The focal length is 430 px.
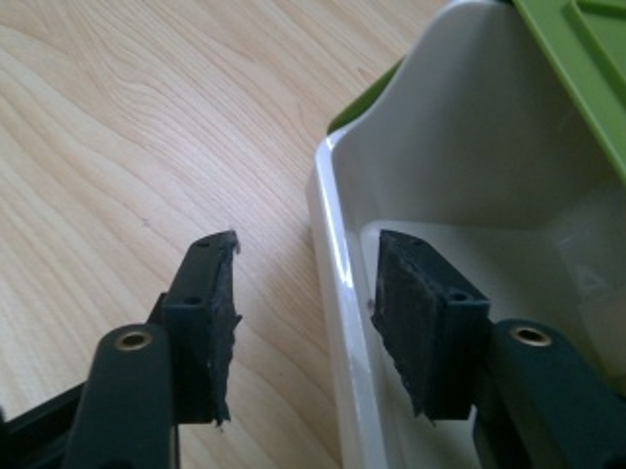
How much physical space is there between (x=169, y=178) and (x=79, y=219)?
0.047 meters

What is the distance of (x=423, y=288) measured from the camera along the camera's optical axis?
0.262 ft

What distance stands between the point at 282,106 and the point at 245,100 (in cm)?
2.3

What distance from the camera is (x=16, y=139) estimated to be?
193 mm

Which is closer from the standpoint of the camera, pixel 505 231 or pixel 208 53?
pixel 505 231

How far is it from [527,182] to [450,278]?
150 millimetres

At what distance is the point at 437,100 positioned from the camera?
0.549 ft

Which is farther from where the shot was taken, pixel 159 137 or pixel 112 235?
pixel 159 137

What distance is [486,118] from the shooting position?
175 mm

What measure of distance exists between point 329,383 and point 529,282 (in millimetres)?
117

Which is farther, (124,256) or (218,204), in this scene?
(218,204)

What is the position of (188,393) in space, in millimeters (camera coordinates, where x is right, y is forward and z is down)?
(-22, 74, 29)

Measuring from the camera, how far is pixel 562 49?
0.383ft

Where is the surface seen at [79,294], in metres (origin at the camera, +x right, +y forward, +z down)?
(-0.097, 0.167, 0.025)

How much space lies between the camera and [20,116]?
201mm

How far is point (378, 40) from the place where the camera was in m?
0.319

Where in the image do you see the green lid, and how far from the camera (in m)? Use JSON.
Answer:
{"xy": [621, 108], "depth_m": 0.108}

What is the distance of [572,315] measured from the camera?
8.65 inches
